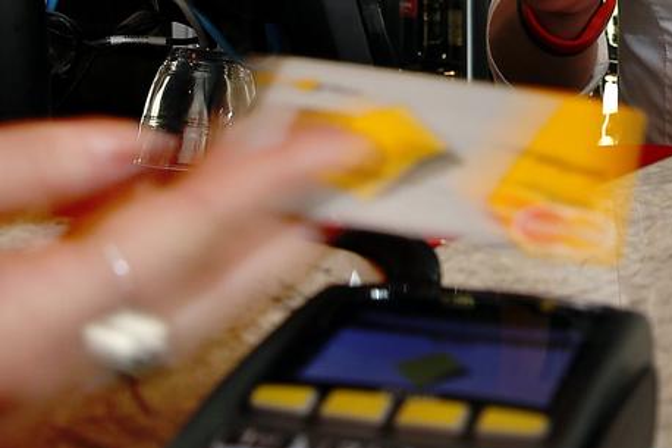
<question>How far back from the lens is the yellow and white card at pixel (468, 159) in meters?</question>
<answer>0.409</answer>
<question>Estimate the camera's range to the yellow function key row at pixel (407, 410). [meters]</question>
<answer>0.361</answer>
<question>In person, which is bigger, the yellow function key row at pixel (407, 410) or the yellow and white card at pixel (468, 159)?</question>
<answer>yellow and white card</answer>
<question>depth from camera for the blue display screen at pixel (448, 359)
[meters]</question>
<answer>0.378</answer>
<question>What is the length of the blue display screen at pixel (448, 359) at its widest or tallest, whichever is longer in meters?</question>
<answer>0.051</answer>
